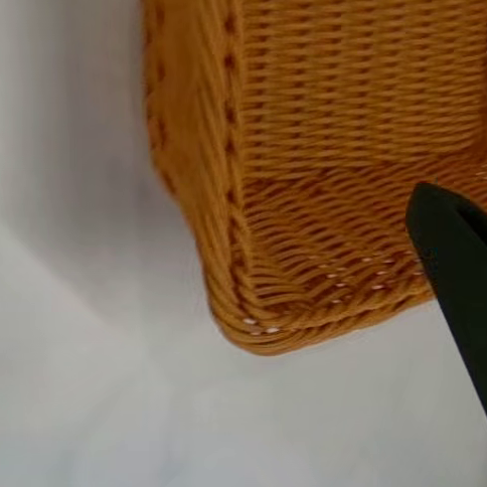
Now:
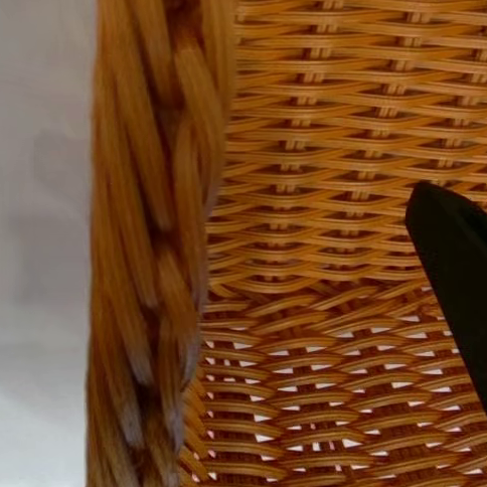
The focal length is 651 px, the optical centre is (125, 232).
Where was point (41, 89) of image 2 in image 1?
[83, 67]
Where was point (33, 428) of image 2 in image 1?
[91, 325]
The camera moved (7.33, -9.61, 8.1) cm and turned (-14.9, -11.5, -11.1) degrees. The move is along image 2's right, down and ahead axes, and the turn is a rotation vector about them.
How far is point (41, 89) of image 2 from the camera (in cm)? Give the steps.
Match in image 1: (83, 67)
Lens distortion: small
Without the rotation = (83, 67) rotated by (14.9, 11.5, 11.1) degrees = (272, -126)
Parallax in x = 272 − 41 = 231 px
Pixels from centre = 272 − 125 = 147 px
Depth = (focal length × move right − pixels from centre × move ahead) ÷ parallax = (651 × 7.33 − 147 × 8.1) ÷ 231 = (4771.83 − 1190.7) ÷ 231 = 3581.13 ÷ 231 = 15.5 cm
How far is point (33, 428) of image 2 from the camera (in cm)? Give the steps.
Match in image 1: (91, 325)
Lens distortion: small
Without the rotation = (91, 325) rotated by (14.9, 11.5, 11.1) degrees = (221, 160)
Parallax in y = 160 − 428 = -268 px
Pixels from centre = 160 − 232 = -72 px
Depth = (focal length × move down − pixels from centre × move ahead) ÷ parallax = (651 × (-9.61) − (-72) × 8.1) ÷ (-268) = (-6256.11 − (-583.2)) ÷ (-268) = -5672.91 ÷ (-268) = 21.2 cm
